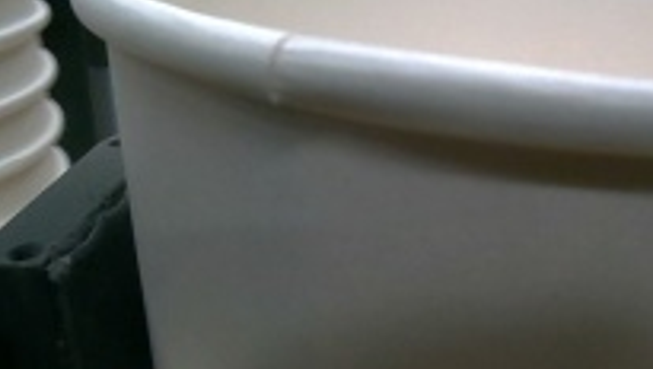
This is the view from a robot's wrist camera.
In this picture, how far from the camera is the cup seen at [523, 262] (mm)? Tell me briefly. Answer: Close to 48 mm.
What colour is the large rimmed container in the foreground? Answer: It is white, looking greyish in the shade.
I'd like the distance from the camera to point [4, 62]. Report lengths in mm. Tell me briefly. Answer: 161 mm from the camera.
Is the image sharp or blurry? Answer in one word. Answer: Blurry
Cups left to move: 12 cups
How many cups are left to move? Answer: 12 cups
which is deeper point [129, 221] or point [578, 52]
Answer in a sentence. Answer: That's point [578, 52].
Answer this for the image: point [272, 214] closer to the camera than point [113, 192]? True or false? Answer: True.
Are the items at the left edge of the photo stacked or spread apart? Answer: They are stacked together.
